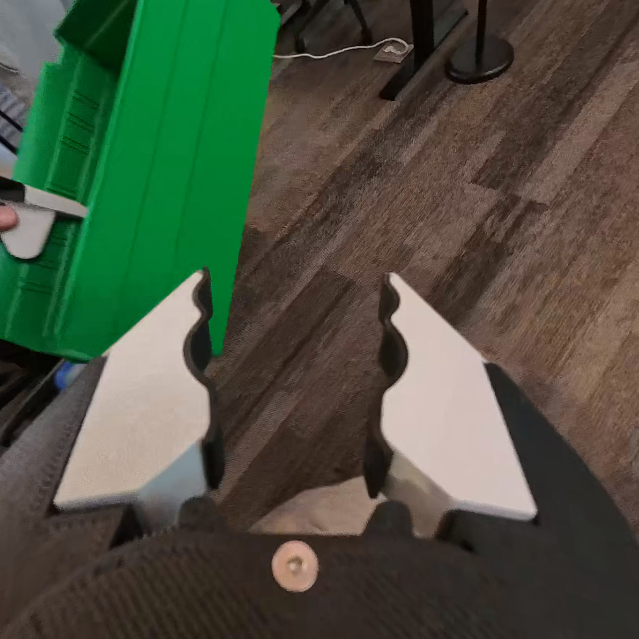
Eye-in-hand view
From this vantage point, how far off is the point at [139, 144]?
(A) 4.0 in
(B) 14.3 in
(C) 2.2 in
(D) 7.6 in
(D) 7.6 in
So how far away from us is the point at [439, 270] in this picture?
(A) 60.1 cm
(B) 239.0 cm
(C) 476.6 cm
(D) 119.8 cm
(D) 119.8 cm
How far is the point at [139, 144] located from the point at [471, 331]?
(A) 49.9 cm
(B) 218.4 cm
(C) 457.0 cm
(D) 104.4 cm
(D) 104.4 cm
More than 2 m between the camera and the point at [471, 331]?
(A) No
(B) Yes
(A) No
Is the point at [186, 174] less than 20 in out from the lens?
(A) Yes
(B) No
(A) Yes
